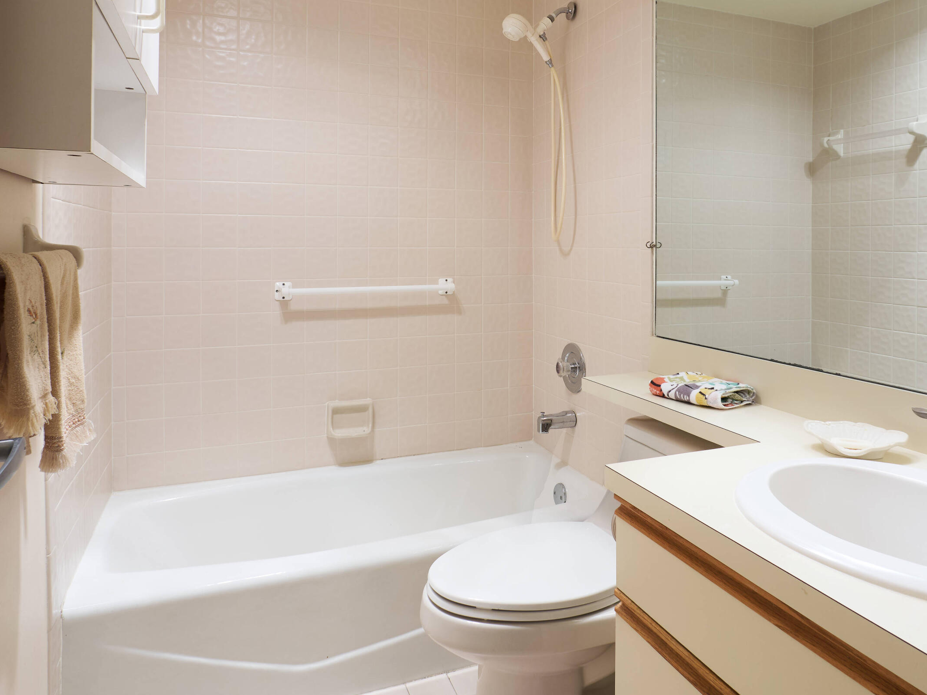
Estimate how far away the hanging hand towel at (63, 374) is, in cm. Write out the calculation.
Edge pixels: (60, 249), (67, 467)
True size ~ 38.3 cm
Size in pixels = sqrt((67 - 60)**2 + (467 - 249)**2) = 218 px
Focal length ~ 680 px
Depth = focal length * true size / size in pixels = 680 * 38.3 / 218 = 119.5 cm
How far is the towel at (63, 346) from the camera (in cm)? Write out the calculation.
Edge pixels: (59, 248), (66, 467)
True size ~ 38.4 cm
Size in pixels = sqrt((66 - 59)**2 + (467 - 248)**2) = 219 px
Depth = focal length * true size / size in pixels = 680 * 38.4 / 219 = 119.2 cm
